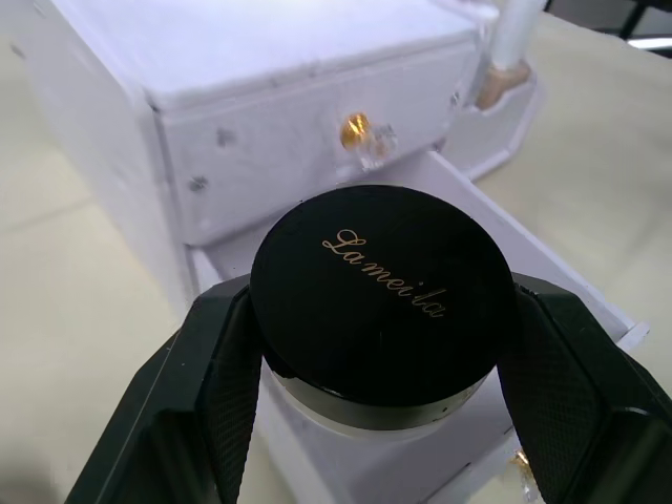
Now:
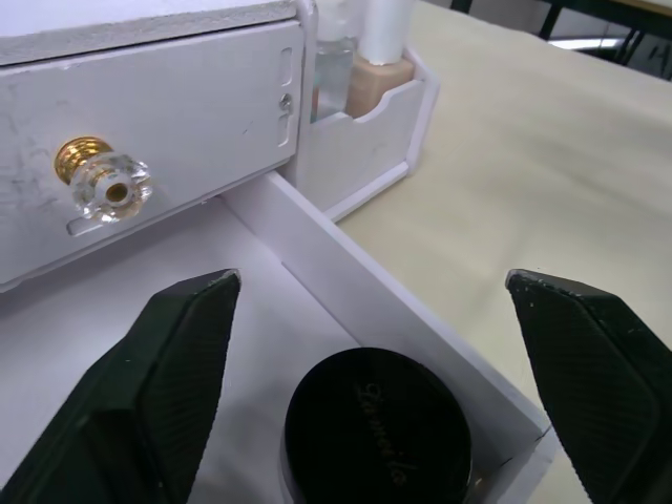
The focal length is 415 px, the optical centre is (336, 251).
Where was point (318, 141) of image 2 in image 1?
[457, 127]
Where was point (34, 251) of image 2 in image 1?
[317, 181]
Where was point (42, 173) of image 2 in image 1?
[335, 133]
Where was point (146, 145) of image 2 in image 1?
[382, 121]
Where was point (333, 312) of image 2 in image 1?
hidden
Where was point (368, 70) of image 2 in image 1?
[493, 74]
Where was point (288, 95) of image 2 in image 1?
[457, 93]
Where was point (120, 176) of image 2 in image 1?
[377, 139]
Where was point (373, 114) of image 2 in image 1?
[494, 109]
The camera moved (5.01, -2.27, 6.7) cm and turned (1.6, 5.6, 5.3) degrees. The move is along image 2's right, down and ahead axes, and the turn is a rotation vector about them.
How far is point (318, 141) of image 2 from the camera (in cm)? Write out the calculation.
In image 1: (457, 127)
Lens distortion: small
With the camera's turn undone = (457, 127) rotated by (-1.6, -5.6, -5.3) degrees = (402, 134)
Parallax in x = 402 − 318 = 84 px
Pixels from centre = 402 − 336 = 66 px
Depth = (focal length × move right − pixels from centre × move ahead) / parallax = (415 × 5.01 − 66 × 6.7) / 84 = (2079.15 − 442.2) / 84 = 1636.95 / 84 = 19.5 cm
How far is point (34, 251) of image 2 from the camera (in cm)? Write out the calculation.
In image 1: (317, 181)
Lens distortion: small
With the camera's turn undone = (317, 181) rotated by (-1.6, -5.6, -5.3) degrees = (270, 196)
Parallax in x = 270 − 34 = 236 px
Pixels from centre = 270 − 336 = -66 px
Depth = (focal length × move right − pixels from centre × move ahead) / parallax = (415 × 5.01 − (-66) × 6.7) / 236 = (2079.15 − (-442.2)) / 236 = 2521.35 / 236 = 10.7 cm
